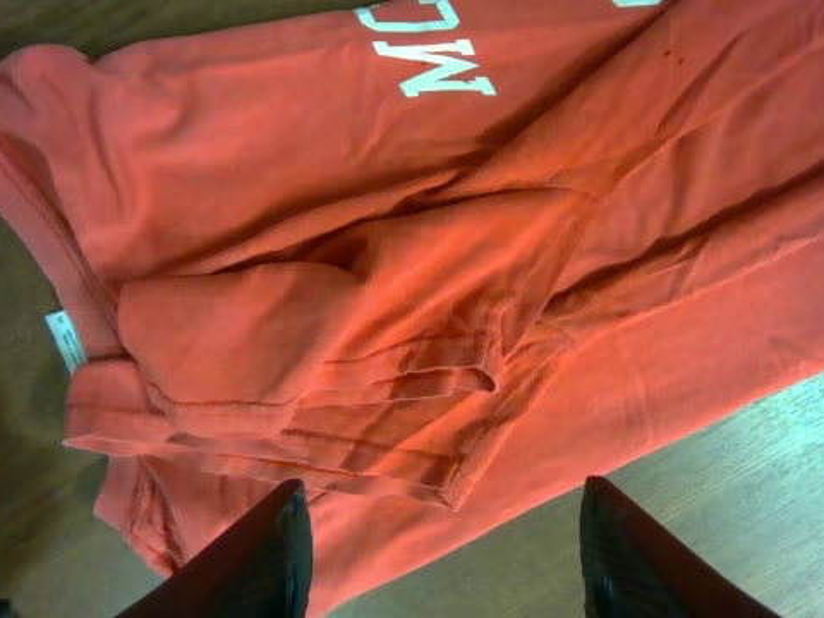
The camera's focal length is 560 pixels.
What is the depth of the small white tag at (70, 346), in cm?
24.6
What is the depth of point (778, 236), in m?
0.272
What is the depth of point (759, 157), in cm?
27.0
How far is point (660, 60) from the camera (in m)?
0.253
